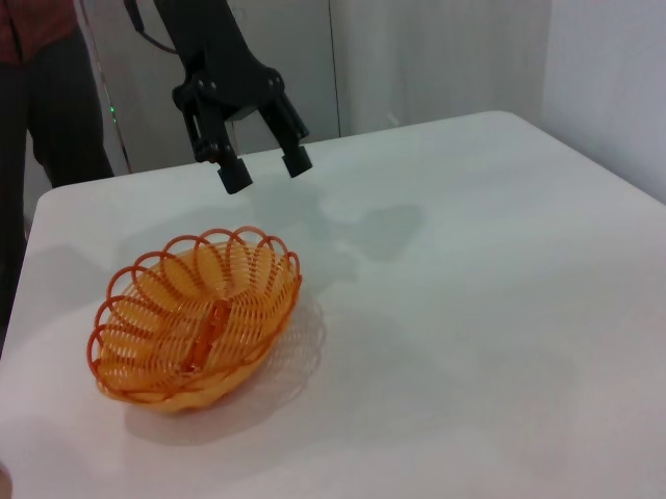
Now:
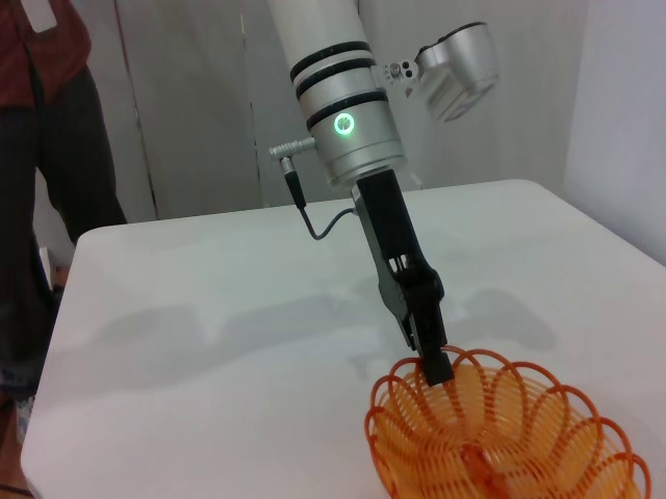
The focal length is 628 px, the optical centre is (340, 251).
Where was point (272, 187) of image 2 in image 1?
[245, 140]
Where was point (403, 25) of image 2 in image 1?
out of view
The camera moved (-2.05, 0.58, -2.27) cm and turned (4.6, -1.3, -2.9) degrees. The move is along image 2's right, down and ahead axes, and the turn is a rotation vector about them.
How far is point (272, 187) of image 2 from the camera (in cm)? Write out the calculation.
Same point in image 1: (245, 140)
Lens distortion: small
Without the rotation = (245, 140) rotated by (-4.6, 1.3, 2.9) degrees = (265, 187)
Shift in x = 265 − 272 = -7 px, too small to triangulate
Depth by eye ≈ 205.1 cm
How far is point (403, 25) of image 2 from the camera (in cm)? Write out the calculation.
Same point in image 1: out of view, so can't triangulate
Depth by eye ≈ 159.7 cm
